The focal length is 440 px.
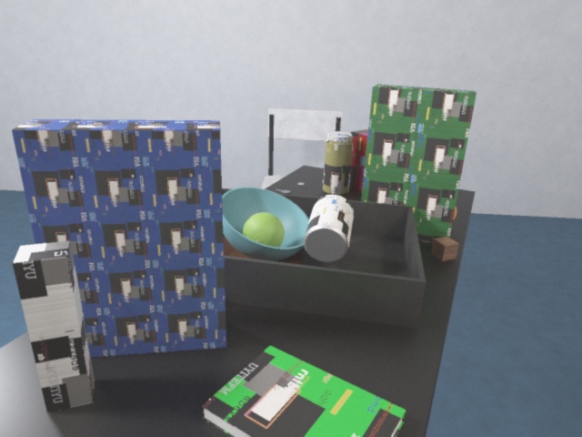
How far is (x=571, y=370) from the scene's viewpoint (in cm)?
182.4

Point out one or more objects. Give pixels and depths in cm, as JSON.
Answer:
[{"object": "can", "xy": [329, 228], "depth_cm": 70.1}, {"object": "jar", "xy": [337, 163], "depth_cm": 110.6}, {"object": "box", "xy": [417, 152], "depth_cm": 84.3}, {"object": "book", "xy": [297, 403], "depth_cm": 47.1}]

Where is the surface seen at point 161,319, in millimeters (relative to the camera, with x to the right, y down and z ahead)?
(-159, 124, 546)

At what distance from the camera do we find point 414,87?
832 millimetres

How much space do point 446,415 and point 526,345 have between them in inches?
25.18

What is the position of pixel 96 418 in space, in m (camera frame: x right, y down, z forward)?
(-0.204, 0.209, 0.466)

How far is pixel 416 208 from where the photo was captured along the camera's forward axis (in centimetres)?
88.2

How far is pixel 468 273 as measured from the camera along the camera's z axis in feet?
8.413

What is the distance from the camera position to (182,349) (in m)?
0.567

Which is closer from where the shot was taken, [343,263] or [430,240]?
[343,263]

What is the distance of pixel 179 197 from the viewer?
0.490m

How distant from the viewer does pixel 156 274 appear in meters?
0.522

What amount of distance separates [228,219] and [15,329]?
1.664 meters

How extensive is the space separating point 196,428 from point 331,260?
1.154 feet

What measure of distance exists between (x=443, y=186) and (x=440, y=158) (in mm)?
54

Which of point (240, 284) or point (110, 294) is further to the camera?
point (240, 284)

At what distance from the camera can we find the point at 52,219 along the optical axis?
0.478m
